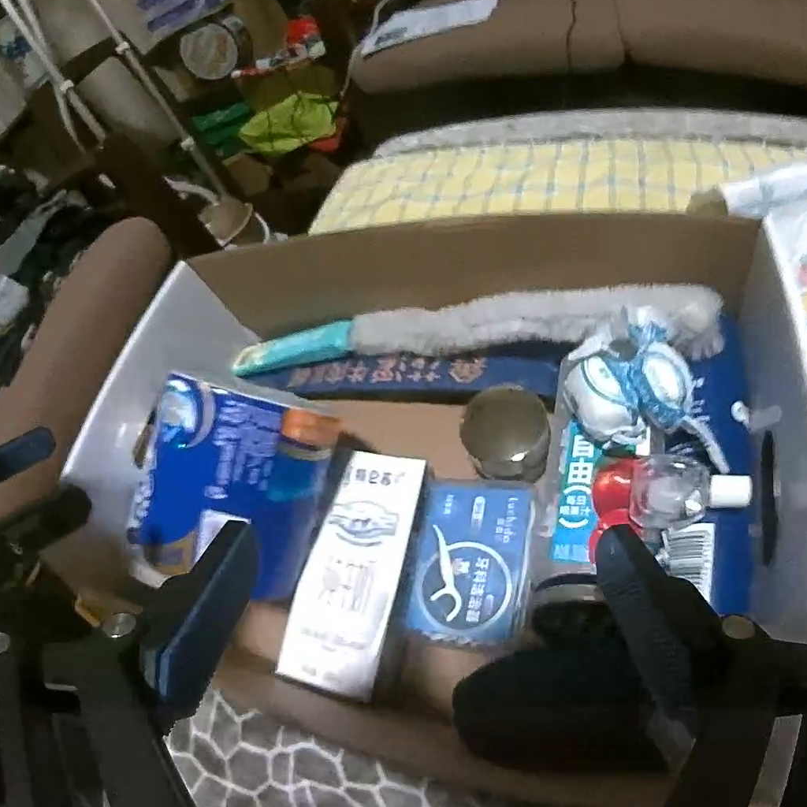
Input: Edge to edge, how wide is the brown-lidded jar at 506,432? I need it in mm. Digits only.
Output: 49
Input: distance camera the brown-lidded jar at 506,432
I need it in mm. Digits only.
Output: 250
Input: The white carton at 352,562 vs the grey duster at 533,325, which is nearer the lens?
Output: white carton
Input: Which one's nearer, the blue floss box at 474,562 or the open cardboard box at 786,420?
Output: open cardboard box
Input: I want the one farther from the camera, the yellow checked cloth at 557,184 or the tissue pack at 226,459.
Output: yellow checked cloth
